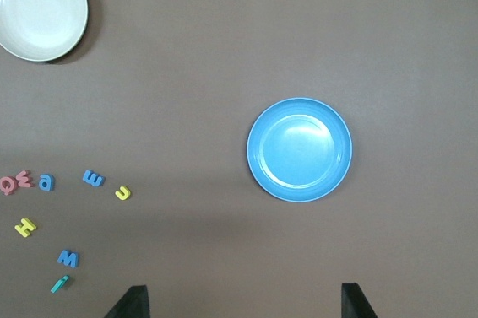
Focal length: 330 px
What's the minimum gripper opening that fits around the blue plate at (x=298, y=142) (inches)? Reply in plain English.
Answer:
7.7 inches
